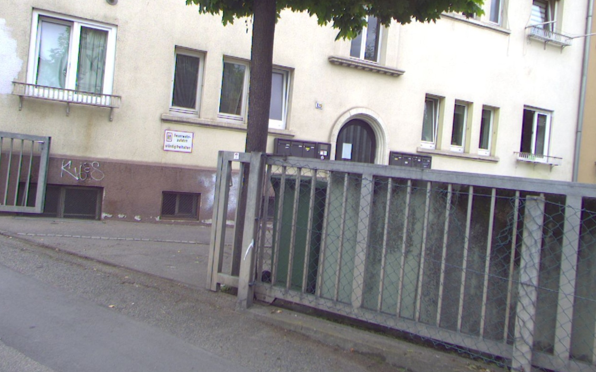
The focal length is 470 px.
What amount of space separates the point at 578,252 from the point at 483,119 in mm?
9403

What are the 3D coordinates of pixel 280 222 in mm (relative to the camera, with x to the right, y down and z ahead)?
(-155, 291, 3961)

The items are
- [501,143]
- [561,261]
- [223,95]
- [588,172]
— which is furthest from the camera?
[588,172]

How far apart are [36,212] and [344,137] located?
673cm

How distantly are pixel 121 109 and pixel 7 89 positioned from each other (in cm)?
160

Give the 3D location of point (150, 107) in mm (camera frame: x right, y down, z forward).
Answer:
(-2457, -1249, 7661)

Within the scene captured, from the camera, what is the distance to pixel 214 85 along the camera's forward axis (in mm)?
8115

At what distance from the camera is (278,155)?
3.81m

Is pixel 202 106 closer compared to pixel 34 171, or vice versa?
pixel 34 171

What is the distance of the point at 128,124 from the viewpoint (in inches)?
297

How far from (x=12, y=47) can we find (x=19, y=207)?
2283 mm

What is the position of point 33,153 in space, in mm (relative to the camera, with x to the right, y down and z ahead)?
(-3972, -464, 6930)

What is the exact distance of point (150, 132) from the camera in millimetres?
7706

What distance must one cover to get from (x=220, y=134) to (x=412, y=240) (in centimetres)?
542

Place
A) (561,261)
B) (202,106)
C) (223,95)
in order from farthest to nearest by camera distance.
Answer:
(223,95)
(202,106)
(561,261)

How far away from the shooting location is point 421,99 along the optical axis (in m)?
10.2

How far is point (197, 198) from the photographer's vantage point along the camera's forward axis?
8.23 metres

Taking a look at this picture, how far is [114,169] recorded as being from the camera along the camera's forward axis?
7408 millimetres

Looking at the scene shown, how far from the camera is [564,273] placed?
3002 millimetres

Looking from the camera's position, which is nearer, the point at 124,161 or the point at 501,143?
the point at 124,161

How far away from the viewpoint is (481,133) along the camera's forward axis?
11.0 m

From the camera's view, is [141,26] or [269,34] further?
[141,26]

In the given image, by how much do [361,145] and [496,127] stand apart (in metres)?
3.28
